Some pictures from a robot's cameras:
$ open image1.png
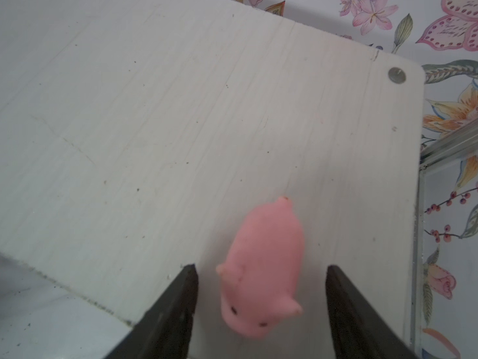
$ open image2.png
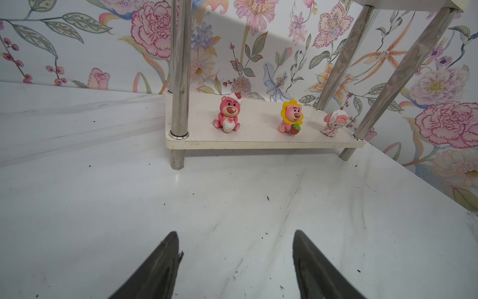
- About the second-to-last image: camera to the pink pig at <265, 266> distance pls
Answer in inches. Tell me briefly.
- Somewhere near 3.1 in.
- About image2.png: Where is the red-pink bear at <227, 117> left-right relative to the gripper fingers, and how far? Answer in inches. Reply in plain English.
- 0.5 in left to line up with the red-pink bear at <227, 117>.
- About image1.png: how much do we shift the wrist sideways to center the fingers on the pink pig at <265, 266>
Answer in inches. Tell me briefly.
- Around 0.1 in right.
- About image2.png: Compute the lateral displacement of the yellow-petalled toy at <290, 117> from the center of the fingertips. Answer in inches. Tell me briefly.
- Approximately 4.6 in right.
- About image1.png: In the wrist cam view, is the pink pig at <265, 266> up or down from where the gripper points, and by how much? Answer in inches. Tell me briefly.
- Approximately 0.7 in up.
